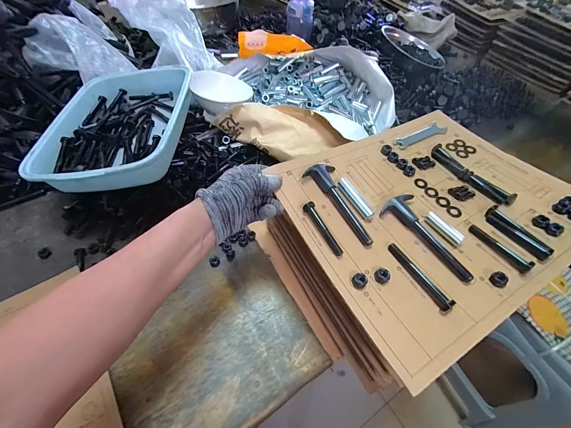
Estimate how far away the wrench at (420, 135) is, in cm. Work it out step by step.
Edge pixels: (396, 145), (445, 127)
Real size across the view ≈ 8.9 cm
Apparent size = √((445 − 396)² + (145 − 127)²) = 52 px
Focal length ≈ 270 px
Depth = focal length × real size ÷ apparent size = 270 × 8.9 ÷ 52 = 46.2 cm
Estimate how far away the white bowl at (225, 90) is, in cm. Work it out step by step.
Edge pixels: (190, 91), (253, 91)
Real size across the view ≈ 14.1 cm
Apparent size = 253 − 190 = 63 px
Depth = focal length × real size ÷ apparent size = 270 × 14.1 ÷ 63 = 60.4 cm
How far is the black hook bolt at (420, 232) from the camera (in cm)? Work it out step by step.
Edge pixels: (383, 206), (473, 277)
Real size across the view ≈ 14.4 cm
Apparent size = √((473 − 383)² + (277 − 206)²) = 115 px
Depth = focal length × real size ÷ apparent size = 270 × 14.4 ÷ 115 = 33.8 cm
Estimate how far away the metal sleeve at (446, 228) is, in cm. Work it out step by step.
Edge pixels: (426, 214), (461, 243)
Real size across the view ≈ 5.7 cm
Apparent size = √((461 − 426)² + (243 − 214)²) = 45 px
Depth = focal length × real size ÷ apparent size = 270 × 5.7 ÷ 45 = 34.2 cm
